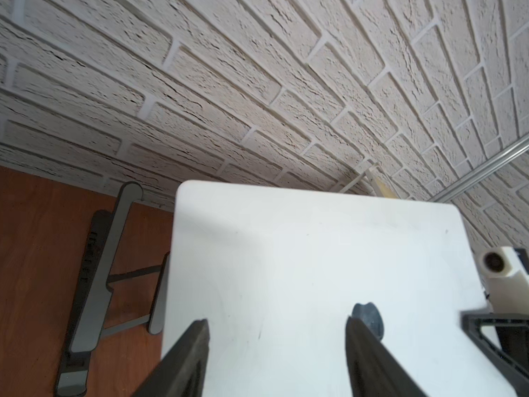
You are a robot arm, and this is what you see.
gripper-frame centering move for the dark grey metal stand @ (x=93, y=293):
left by 23.8 cm, then down by 15.7 cm
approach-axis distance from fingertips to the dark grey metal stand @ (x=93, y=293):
15.2 cm
